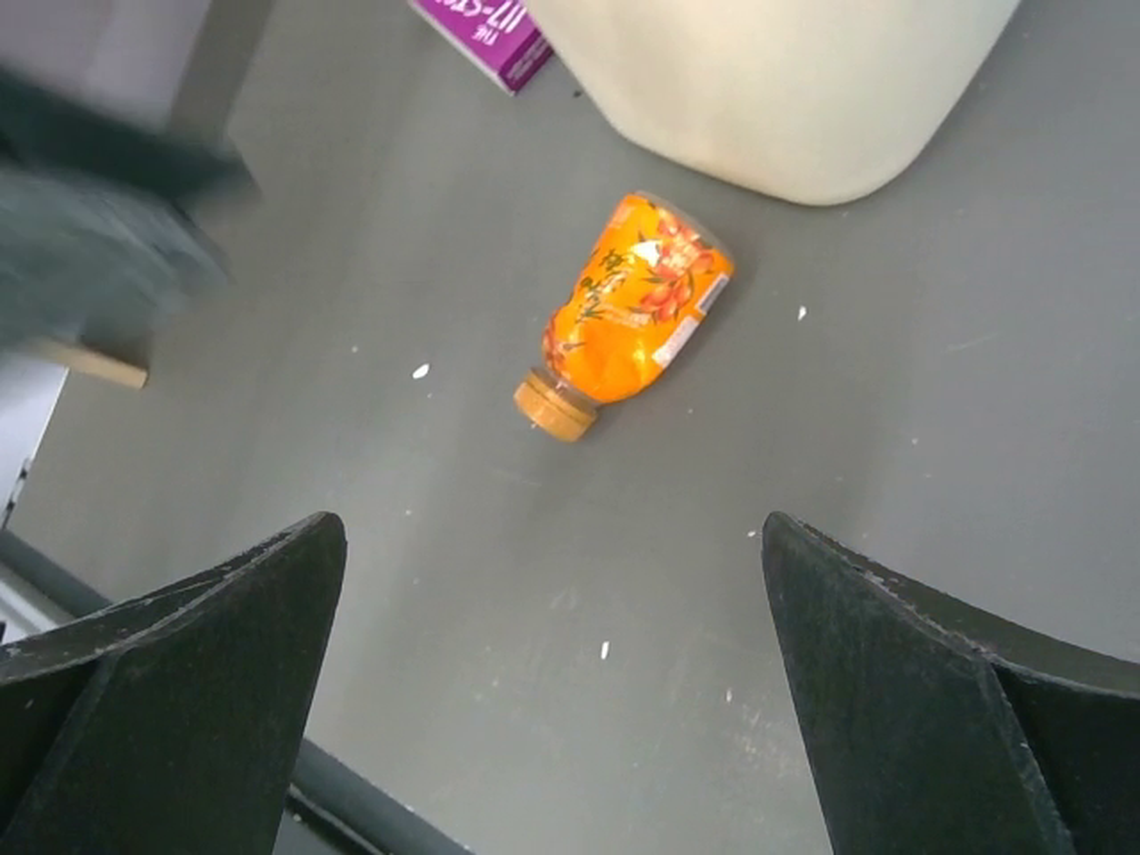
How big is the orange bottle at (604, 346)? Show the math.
True span ≈ 11.5 cm
Edges: (550, 431), (688, 219)
Apparent span = √((688 - 550)² + (431 - 219)²) = 253 px
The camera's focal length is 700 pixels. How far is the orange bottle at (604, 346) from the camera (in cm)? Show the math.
Depth = focal length × true span / apparent span = 700 × 11.5 / 253 = 31.8 cm
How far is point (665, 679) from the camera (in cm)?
32.1
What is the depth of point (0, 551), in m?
0.589
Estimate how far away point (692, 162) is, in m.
0.361
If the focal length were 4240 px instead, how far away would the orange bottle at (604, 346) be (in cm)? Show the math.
Depth = focal length × true span / apparent span = 4240 × 11.5 / 253 = 192.7 cm
